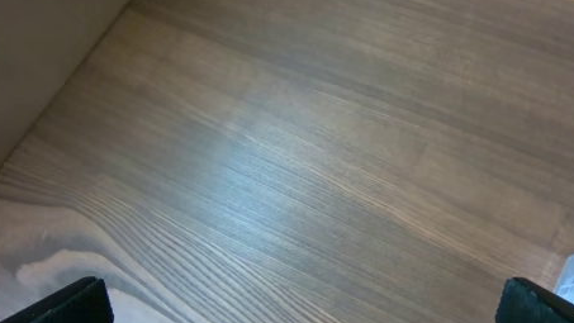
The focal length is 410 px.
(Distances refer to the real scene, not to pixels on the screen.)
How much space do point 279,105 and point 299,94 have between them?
2.9cm

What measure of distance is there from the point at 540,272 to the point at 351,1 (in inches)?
15.87

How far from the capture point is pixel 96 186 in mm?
520

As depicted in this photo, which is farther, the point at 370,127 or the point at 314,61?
the point at 314,61

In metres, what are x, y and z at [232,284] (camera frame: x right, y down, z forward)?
(-0.059, 0.135, 0.460)

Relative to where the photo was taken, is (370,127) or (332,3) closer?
(370,127)

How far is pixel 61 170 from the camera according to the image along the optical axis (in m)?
0.535

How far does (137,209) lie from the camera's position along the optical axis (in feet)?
1.651

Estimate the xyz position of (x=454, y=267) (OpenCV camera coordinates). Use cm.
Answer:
(17.8, 11.3, 43.0)

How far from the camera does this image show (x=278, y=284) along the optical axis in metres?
0.452

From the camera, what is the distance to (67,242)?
0.503 metres

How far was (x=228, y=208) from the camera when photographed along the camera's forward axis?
0.487 metres

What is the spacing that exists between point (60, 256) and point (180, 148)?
18.7cm

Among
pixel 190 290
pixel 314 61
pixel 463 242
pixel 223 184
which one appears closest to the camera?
pixel 463 242

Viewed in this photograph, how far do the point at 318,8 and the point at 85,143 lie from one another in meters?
0.356

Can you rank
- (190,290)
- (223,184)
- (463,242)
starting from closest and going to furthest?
1. (463,242)
2. (190,290)
3. (223,184)

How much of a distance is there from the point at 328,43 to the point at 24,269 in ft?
1.516

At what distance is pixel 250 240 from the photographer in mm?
472

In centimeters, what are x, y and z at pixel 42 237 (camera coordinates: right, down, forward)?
(-29.3, 9.1, 51.0)

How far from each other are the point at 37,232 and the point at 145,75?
0.236 metres

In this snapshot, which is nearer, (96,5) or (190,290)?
(190,290)

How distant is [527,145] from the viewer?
1.502ft

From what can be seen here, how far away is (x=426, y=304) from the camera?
423 millimetres
